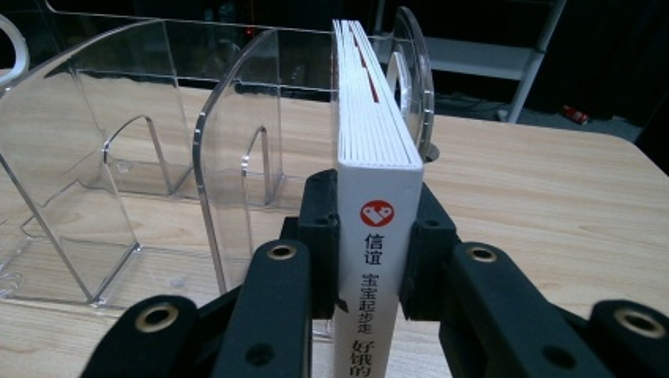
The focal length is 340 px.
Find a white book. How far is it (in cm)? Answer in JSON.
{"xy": [379, 163], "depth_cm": 7.3}
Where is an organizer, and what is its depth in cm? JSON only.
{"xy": [138, 151], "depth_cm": 31.8}
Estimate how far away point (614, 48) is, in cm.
176.4
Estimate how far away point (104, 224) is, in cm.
19.4
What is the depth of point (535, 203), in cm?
29.1
